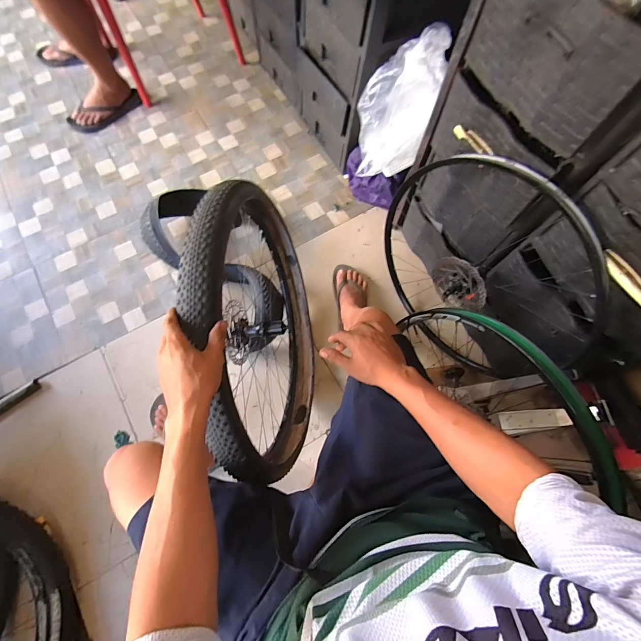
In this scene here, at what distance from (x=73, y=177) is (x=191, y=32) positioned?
2.990 feet

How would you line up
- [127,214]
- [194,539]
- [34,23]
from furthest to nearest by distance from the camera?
1. [34,23]
2. [127,214]
3. [194,539]

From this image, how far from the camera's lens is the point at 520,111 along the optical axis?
2.015 feet

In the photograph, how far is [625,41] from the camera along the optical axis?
1.453 ft

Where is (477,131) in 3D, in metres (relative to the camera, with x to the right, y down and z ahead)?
(0.324, -0.389, 0.702)

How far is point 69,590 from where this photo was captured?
87.0 centimetres

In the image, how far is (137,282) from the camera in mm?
1185

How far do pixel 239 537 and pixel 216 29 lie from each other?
6.752 ft

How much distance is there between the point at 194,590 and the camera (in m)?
0.335

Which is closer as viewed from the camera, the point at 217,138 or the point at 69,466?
the point at 69,466

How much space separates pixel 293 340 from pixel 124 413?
1.834 ft

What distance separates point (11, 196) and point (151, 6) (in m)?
1.174

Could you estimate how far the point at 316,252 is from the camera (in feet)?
4.055

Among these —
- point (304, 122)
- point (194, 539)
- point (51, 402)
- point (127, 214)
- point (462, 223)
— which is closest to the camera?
point (194, 539)

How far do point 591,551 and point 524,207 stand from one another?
632 millimetres

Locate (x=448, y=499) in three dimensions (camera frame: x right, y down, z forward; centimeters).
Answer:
(17.8, 24.8, 47.3)

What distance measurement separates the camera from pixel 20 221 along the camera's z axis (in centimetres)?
124.8

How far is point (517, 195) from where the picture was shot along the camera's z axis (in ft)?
2.286

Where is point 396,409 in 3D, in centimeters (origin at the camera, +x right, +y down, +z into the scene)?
(12.1, 14.1, 54.1)

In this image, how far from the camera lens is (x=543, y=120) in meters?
0.582

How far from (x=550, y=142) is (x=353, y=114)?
2.220ft

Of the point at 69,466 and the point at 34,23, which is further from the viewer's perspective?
the point at 34,23

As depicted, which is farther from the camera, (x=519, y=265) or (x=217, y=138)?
(x=217, y=138)
